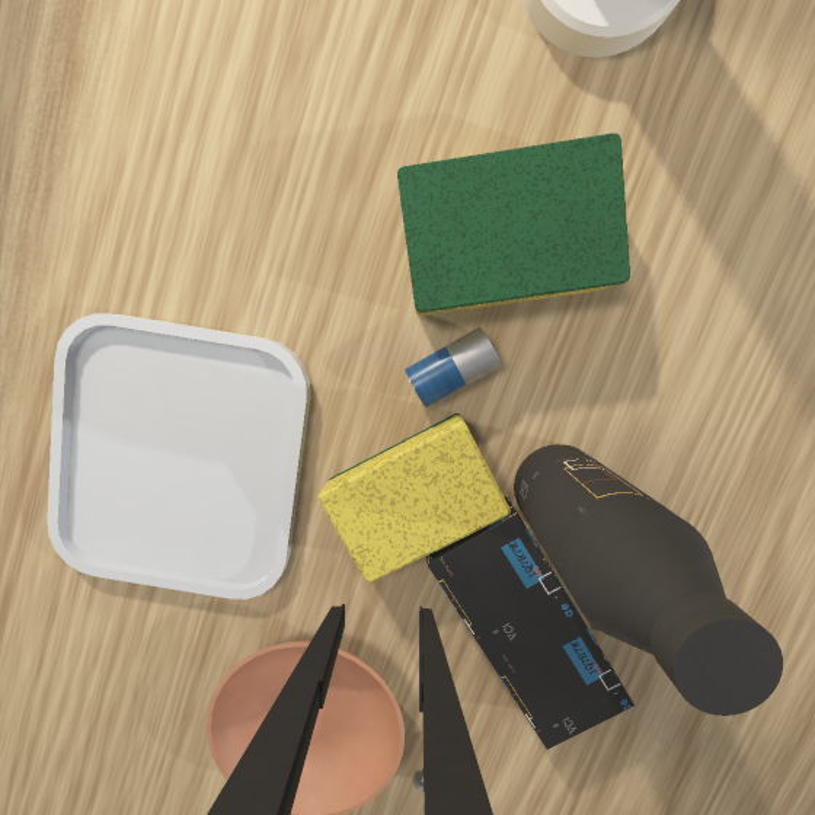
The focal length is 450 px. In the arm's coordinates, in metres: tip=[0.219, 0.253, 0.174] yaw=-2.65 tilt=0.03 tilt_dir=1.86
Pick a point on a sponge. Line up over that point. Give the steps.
Sponge: pixel (414, 498)
Spot straight below the gripper: (398, 499)
Error right in the picture ≈ 0.009 m
Error up in the picture ≈ 0.001 m
Picture right, in the arm's axes = (cos(yaw), sin(yaw)) = (cos(-2.65), sin(-2.65)) = (-0.882, -0.472)
Picture up, in the arm's axes = (-sin(yaw), cos(yaw)) = (0.472, -0.882)
Move = error right × picture right + error up × picture up = 0.009 × (-0.882, -0.472) + 0.001 × (0.472, -0.882) = (-0.007, -0.005) m
Target = tip + move = (0.219, 0.253) + (-0.007, -0.005) = (0.212, 0.248) m
Length of the move = √((-0.007)² + (-0.005)²) = 0.009 m
Lined up already (within 0.02 m)? 0.009 < 0.02, so yes
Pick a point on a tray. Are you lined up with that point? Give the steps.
Tray: pixel (175, 454)
Spot straight below the gripper: (398, 499)
Error right in the picture ≈ -0.143 m
Error up in the picture ≈ 0.014 m
Picture right, in the arm's axes = (cos(yaw), sin(yaw)) = (cos(-2.65), sin(-2.65)) = (-0.882, -0.472)
Picture up, in the arm's axes = (-sin(yaw), cos(yaw)) = (0.472, -0.882)
Move = error right × picture right + error up × picture up = -0.143 × (-0.882, -0.472) + 0.014 × (0.472, -0.882) = (0.133, 0.055) m
Target = tip + move = (0.219, 0.253) + (0.133, 0.055) = (0.352, 0.308) m
Length of the move = √(0.133² + 0.055²) = 0.144 m
Lined up (within 0.02 m)? 0.144 ≥ 0.02, so no
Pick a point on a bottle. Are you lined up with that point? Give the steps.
Bottle: pixel (646, 579)
Spot straight below the gripper: (398, 499)
Error right in the picture ≈ 0.088 m
Error up in the picture ≈ 0.012 m (measured in the arm's xy plane; from this camera angle, the point appears below the landing spot)
Picture right, in the arm's axes = (cos(yaw), sin(yaw)) = (cos(-2.65), sin(-2.65)) = (-0.882, -0.472)
Picture up, in the arm's axes = (-sin(yaw), cos(yaw)) = (0.472, -0.882)
Move = error right × picture right + error up × picture up = 0.088 × (-0.882, -0.472) + 0.012 × (0.472, -0.882) = (-0.072, -0.052) m
Target = tip + move = (0.219, 0.253) + (-0.072, -0.052) = (0.147, 0.201) m
Length of the move = √((-0.072)² + (-0.052)²) = 0.089 m
Lined up (within 0.02 m)? 0.089 ≥ 0.02, so no
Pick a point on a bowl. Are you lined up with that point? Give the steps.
Bowl: pixel (341, 737)
Spot straight below the gripper: (398, 499)
Error right in the picture ≈ -0.037 m
Error up in the picture ≈ -0.182 m
Picture right, in the arm's axes = (cos(yaw), sin(yaw)) = (cos(-2.65), sin(-2.65)) = (-0.882, -0.472)
Picture up, in the arm's axes = (-sin(yaw), cos(yaw)) = (0.472, -0.882)
Move = error right × picture right + error up × picture up = -0.037 × (-0.882, -0.472) + (-0.182) × (0.472, -0.882) = (-0.053, 0.178) m
Target = tip + move = (0.219, 0.253) + (-0.053, 0.178) = (0.166, 0.431) m
Length of the move = √((-0.053)² + 0.178²) = 0.186 m
Lined up (within 0.02 m)? 0.186 ≥ 0.02, so no
